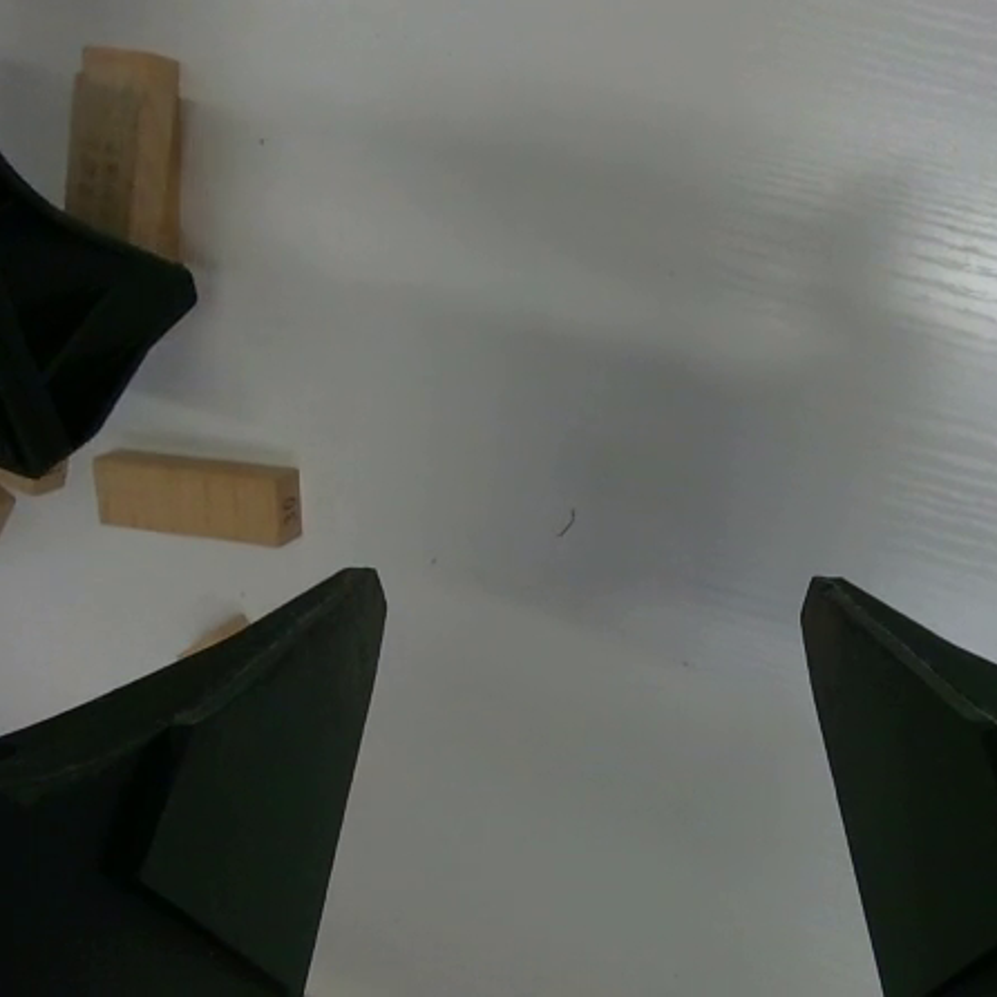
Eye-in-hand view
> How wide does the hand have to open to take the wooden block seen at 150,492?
2.7 cm.
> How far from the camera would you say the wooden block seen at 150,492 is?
30.3 cm.
